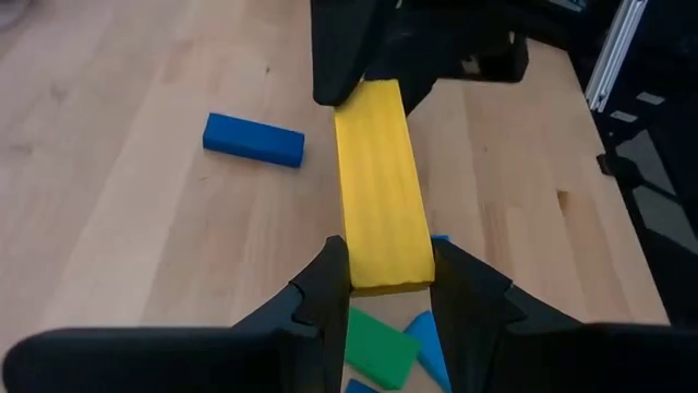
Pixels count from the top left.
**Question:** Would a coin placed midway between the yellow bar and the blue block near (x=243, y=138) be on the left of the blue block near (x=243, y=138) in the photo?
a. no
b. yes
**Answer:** a

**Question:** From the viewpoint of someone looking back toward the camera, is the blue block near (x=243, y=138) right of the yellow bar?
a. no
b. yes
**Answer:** b

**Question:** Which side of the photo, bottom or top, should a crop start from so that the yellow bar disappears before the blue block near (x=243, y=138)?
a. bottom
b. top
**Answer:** a

